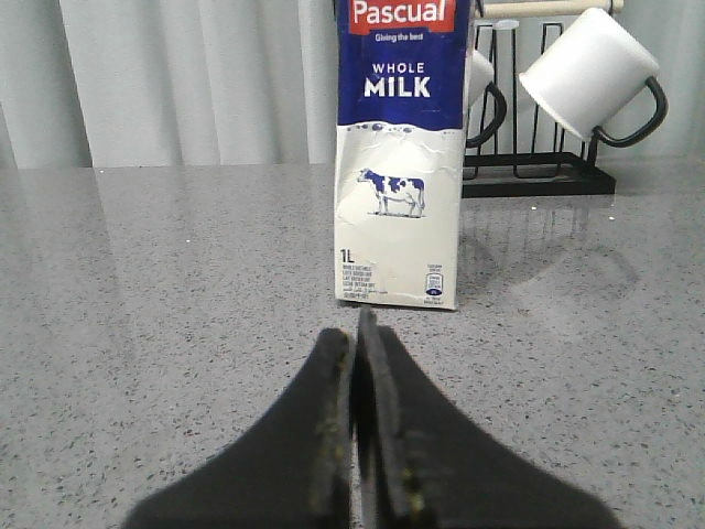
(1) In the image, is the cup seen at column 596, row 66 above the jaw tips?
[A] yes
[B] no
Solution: A
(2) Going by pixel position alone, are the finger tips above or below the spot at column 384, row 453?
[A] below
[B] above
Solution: B
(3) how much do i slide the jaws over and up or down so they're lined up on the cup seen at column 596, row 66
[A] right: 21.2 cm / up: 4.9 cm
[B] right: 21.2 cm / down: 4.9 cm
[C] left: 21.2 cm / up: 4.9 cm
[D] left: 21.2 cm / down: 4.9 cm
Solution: A
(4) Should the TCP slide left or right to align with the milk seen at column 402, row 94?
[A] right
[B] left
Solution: A
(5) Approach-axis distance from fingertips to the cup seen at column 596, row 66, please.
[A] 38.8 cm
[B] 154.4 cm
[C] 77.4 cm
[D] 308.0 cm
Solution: A
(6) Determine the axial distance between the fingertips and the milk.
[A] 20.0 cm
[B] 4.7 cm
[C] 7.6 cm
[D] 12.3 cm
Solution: A
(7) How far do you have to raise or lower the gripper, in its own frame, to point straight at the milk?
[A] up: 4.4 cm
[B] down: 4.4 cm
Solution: A
